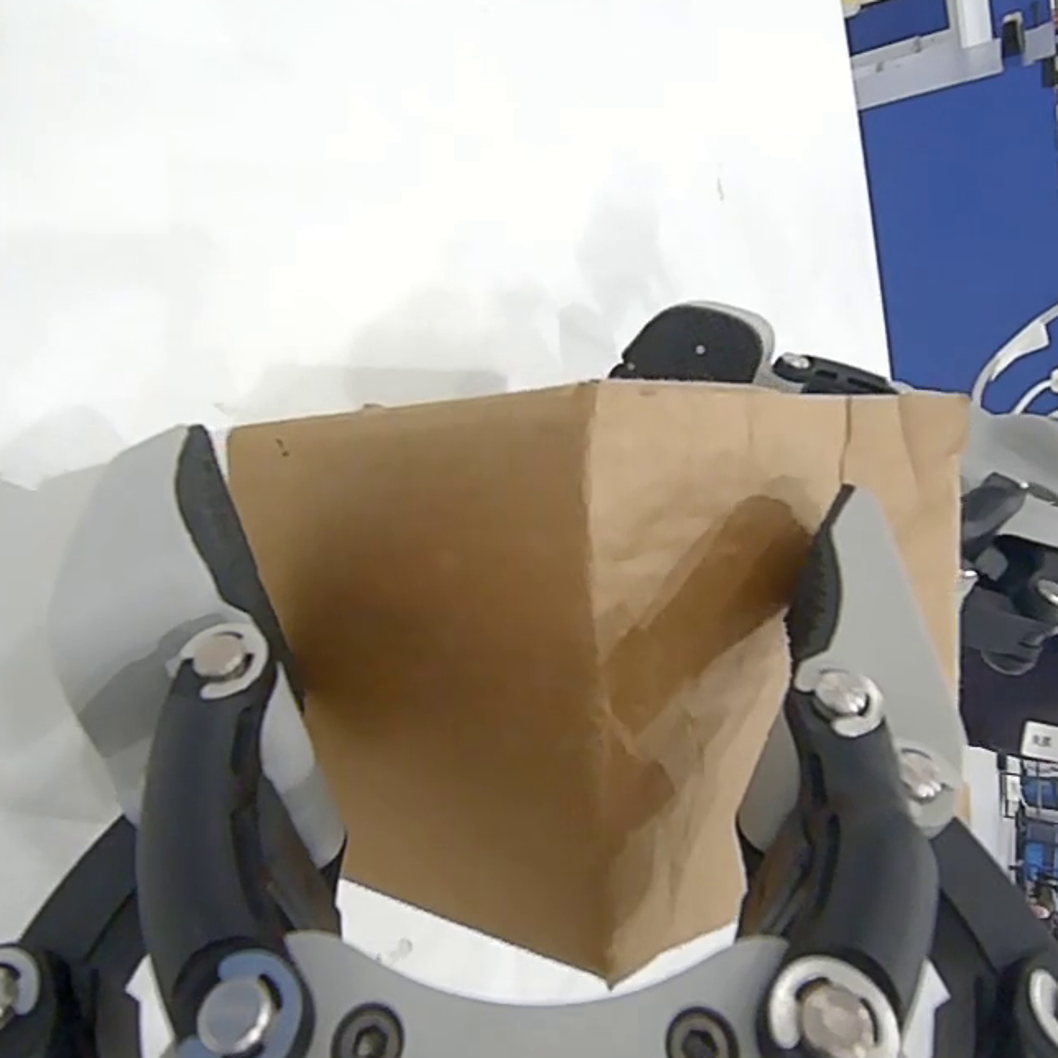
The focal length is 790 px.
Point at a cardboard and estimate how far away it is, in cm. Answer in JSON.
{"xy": [527, 601], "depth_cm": 10.2}
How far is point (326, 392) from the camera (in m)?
0.168
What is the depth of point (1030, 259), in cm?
97.5
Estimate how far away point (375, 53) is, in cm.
18.1
